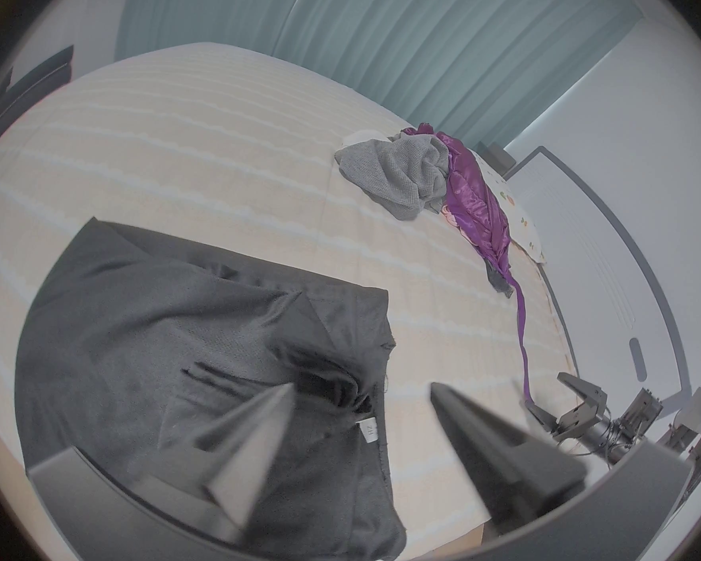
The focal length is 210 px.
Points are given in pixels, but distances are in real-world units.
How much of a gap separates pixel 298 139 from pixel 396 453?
44.5cm

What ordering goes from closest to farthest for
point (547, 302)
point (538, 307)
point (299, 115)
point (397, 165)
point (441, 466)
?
1. point (441, 466)
2. point (397, 165)
3. point (299, 115)
4. point (538, 307)
5. point (547, 302)

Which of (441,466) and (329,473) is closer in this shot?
(329,473)

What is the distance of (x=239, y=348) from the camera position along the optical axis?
125 millimetres

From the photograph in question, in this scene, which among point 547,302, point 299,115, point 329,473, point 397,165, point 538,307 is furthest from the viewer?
point 547,302

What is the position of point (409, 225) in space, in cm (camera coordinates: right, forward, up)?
(9.7, 32.4, 9.1)

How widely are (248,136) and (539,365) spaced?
2.395 ft

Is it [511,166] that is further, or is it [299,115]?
[511,166]

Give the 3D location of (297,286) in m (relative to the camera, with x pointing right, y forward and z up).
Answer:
(-0.045, 0.170, -0.005)

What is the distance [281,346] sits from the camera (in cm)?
14.0

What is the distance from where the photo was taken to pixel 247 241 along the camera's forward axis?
0.592 ft

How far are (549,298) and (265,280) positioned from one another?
988 mm

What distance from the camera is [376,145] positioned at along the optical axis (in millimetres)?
309

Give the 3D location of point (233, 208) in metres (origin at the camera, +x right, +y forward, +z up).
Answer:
(-0.119, 0.189, 0.073)

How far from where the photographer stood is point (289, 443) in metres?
0.110

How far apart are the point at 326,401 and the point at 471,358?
21.5 cm

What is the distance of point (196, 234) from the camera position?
0.520ft

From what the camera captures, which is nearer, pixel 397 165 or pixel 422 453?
pixel 422 453

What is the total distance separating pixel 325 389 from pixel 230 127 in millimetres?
374

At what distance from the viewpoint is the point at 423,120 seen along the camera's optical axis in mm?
1148

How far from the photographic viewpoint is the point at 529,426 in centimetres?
24.0

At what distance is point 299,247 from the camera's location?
20.4cm

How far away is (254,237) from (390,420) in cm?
20.9
